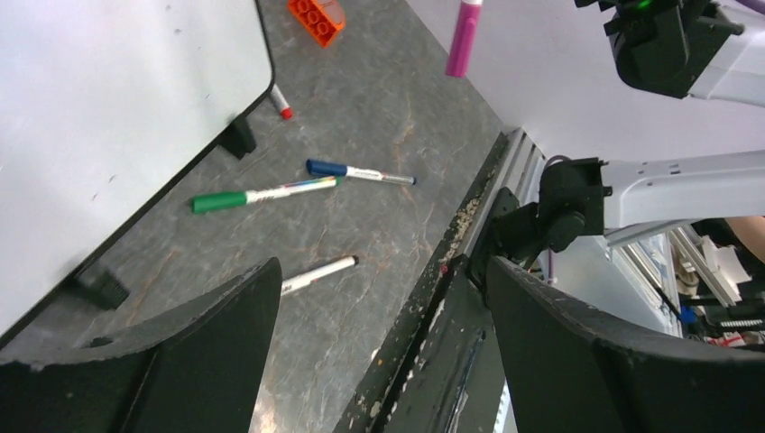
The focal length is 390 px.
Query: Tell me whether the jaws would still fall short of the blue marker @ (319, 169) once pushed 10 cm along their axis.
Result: yes
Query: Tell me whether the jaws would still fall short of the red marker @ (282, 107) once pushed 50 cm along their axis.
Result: no
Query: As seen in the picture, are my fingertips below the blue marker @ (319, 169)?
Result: yes
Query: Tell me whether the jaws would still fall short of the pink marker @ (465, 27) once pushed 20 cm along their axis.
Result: no
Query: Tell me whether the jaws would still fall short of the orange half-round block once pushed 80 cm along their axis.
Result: no
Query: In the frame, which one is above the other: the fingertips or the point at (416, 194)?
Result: the point at (416, 194)
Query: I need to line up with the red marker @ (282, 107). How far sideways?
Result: left: 9.8 cm
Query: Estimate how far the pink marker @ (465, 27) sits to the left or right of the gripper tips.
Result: right: 4.3 cm
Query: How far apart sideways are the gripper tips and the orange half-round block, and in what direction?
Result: left: 7.0 cm
